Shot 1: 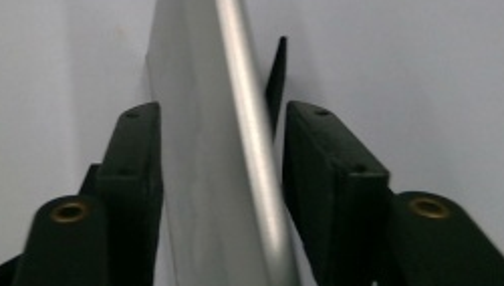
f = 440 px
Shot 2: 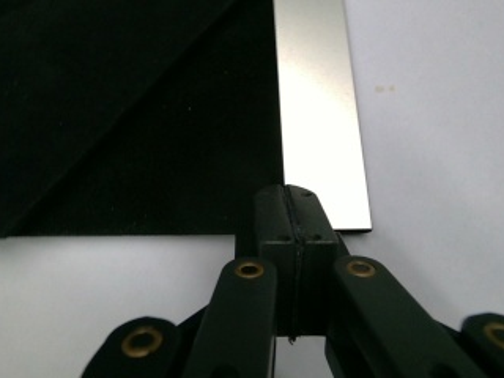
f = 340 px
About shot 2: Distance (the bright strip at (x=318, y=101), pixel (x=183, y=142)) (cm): 6
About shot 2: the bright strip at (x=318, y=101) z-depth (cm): 13
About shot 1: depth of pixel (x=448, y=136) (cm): 25
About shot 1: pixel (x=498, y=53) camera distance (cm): 26
